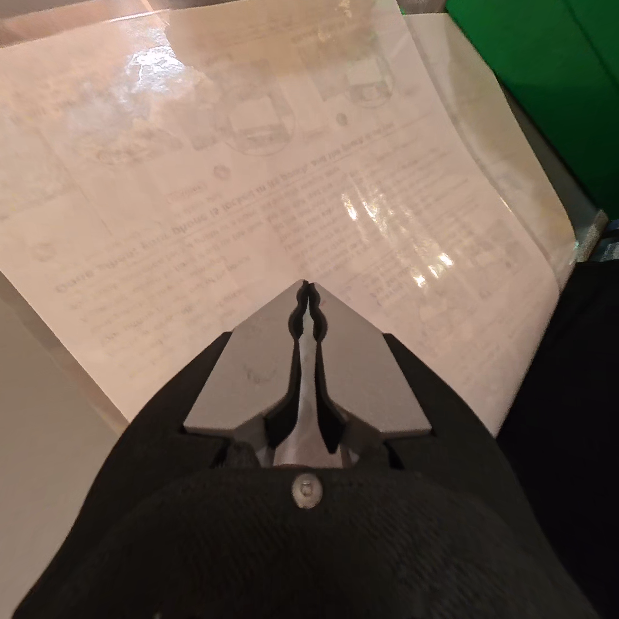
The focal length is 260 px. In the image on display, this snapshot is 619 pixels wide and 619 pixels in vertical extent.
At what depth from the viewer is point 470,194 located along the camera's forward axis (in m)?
0.20

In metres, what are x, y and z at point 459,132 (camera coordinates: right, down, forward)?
(0.116, -0.137, 0.201)

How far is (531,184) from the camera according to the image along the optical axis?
221mm

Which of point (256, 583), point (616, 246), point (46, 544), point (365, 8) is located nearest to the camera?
point (256, 583)

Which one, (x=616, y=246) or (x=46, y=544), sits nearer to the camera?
(x=46, y=544)

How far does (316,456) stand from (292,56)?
0.24 m

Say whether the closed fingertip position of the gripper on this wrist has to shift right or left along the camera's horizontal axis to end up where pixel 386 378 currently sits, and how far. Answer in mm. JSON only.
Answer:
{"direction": "right", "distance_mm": 23}

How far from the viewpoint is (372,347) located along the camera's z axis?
0.293 feet

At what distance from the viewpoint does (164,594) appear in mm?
38

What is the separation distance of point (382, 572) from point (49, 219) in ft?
0.54

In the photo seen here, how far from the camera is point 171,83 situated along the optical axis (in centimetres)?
13.2

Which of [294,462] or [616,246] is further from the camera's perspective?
[616,246]

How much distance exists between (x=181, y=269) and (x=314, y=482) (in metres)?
0.12

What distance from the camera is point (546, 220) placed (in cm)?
22.4

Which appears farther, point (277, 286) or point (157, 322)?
point (277, 286)

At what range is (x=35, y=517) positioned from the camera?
0.356 ft

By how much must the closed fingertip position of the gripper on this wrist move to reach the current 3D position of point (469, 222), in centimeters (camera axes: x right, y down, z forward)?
(12.1, -5.1, 4.5)

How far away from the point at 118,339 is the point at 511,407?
26.6 cm

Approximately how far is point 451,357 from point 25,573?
0.799ft

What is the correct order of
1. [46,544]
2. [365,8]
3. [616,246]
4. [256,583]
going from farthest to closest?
1. [616,246]
2. [365,8]
3. [46,544]
4. [256,583]

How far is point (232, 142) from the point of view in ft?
0.47

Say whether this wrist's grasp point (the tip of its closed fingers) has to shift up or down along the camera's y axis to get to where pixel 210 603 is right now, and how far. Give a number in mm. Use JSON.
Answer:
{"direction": "down", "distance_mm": 58}

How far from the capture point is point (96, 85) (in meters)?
0.12

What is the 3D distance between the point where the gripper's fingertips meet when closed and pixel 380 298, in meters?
0.05

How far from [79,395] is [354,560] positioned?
13.2 centimetres

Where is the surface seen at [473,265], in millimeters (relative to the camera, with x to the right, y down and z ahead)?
(124, -33, 196)

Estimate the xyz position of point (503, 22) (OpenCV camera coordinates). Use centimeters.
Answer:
(14.3, -21.2, 19.1)
